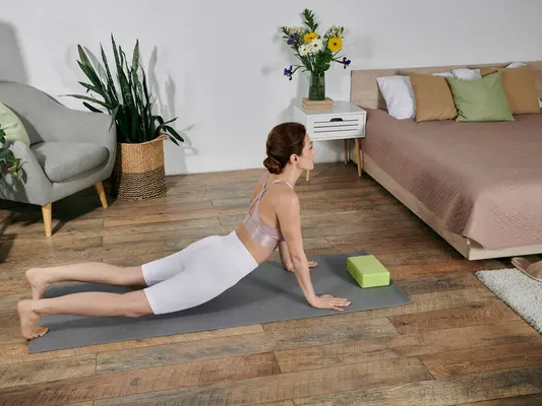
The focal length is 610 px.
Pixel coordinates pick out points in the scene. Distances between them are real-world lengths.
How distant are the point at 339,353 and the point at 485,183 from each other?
1.21 metres

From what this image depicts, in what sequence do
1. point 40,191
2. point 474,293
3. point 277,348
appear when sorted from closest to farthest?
point 277,348 → point 474,293 → point 40,191

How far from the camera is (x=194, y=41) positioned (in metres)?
4.35

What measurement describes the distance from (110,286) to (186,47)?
7.06 ft

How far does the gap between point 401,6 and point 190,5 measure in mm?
1591

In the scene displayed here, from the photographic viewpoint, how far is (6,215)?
379 centimetres

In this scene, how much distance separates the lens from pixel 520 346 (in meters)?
2.45

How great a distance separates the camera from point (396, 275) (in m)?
3.03

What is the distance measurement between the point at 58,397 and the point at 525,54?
14.5 feet

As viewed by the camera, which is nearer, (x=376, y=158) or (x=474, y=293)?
(x=474, y=293)

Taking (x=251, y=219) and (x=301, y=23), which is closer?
(x=251, y=219)

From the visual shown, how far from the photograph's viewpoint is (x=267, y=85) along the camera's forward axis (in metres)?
4.59

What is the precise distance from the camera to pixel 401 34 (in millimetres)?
4684

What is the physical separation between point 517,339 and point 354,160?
2.45 m

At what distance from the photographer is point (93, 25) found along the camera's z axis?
13.7 ft

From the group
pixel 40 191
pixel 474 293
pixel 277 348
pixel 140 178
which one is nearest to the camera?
pixel 277 348

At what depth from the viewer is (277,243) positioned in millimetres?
2571

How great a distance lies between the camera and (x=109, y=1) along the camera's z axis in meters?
4.14

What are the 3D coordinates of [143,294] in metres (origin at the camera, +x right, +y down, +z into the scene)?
(-0.51, 0.37, 2.41)

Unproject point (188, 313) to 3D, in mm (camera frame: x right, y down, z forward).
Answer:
(-361, 484, 2652)

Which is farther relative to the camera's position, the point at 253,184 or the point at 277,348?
the point at 253,184

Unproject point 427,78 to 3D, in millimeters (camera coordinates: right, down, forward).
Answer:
(1110, -884, 4323)

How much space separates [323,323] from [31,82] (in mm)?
2822
